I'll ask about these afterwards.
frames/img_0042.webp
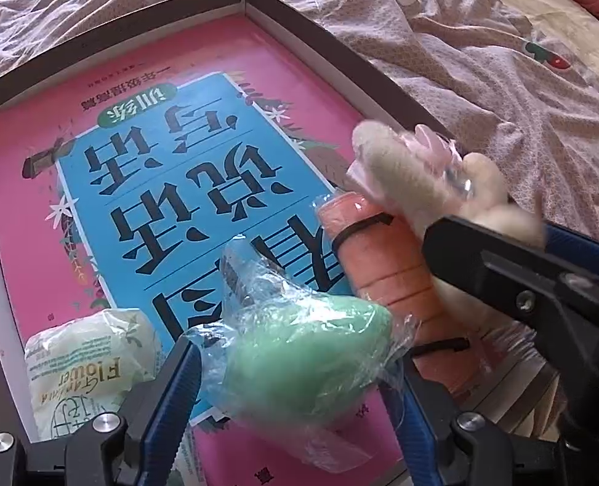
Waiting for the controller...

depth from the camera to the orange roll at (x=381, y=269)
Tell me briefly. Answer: The depth is 0.142m.
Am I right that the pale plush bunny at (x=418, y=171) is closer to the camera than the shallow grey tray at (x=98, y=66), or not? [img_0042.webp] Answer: Yes
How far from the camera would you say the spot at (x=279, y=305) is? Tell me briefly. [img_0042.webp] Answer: Maybe 0.109m.
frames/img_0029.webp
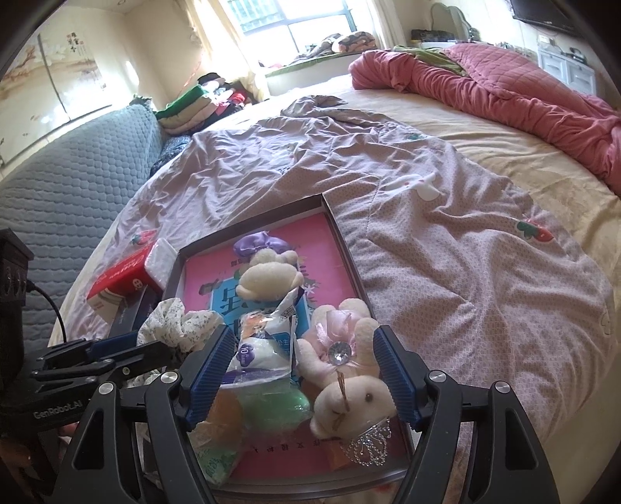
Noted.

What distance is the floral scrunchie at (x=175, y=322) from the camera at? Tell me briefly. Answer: That's 0.162m.
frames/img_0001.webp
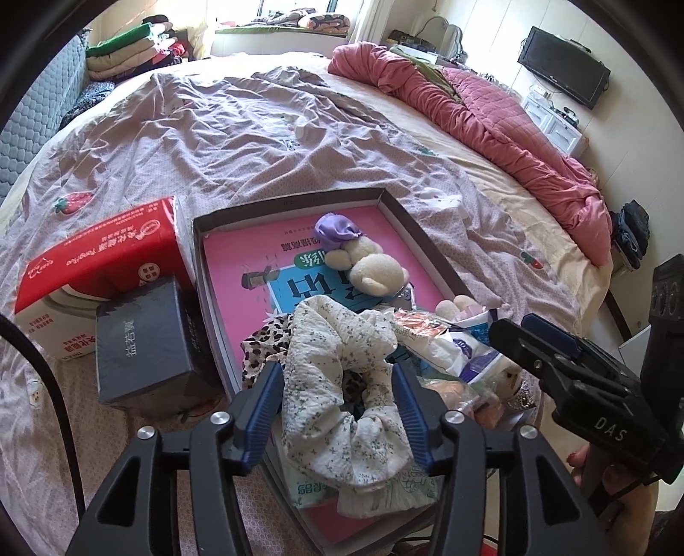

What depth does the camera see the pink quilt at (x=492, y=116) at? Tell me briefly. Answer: Maybe 0.565m.
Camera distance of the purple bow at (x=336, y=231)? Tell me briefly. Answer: The camera is 0.223m from the purple bow at (x=336, y=231).
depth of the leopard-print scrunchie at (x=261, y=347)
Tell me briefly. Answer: That's 0.168m.
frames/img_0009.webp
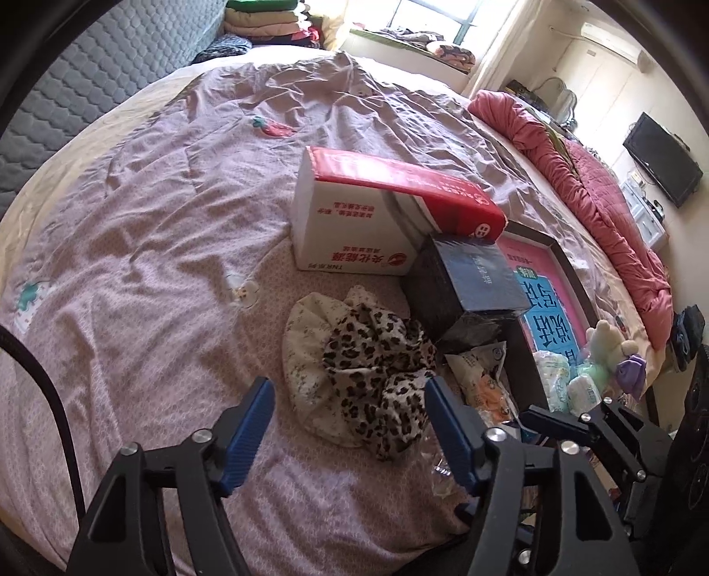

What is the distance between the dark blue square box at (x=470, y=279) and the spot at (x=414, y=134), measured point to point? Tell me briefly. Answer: I get 0.437m.
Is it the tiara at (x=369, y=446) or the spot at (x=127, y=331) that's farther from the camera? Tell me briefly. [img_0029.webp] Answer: The spot at (x=127, y=331) is deeper.
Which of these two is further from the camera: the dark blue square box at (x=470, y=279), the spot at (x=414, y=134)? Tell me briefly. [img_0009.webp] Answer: The spot at (x=414, y=134) is the farther one.
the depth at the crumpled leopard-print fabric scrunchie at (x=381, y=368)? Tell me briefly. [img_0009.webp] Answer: Around 0.156m.
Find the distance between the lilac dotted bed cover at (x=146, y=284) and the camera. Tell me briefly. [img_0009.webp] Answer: I'd estimate 0.160m.
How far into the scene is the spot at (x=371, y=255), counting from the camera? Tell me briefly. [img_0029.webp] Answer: The spot at (x=371, y=255) sits about 0.241m away.
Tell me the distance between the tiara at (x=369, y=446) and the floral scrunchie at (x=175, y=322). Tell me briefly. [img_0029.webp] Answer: Somewhere around 0.158m.
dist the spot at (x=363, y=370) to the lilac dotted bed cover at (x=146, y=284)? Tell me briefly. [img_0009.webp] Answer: ~0.167m
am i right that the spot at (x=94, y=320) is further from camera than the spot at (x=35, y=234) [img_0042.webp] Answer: No
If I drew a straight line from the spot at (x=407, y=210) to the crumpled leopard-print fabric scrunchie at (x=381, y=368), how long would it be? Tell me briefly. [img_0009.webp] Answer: Looks like 0.111m.
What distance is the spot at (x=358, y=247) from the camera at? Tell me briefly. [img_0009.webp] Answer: I'd estimate 0.203m.
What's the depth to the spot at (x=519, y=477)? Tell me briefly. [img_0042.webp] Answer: About 0.058m from the camera.
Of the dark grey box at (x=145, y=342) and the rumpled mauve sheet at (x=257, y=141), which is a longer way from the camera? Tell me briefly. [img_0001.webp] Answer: The rumpled mauve sheet lies farther out.
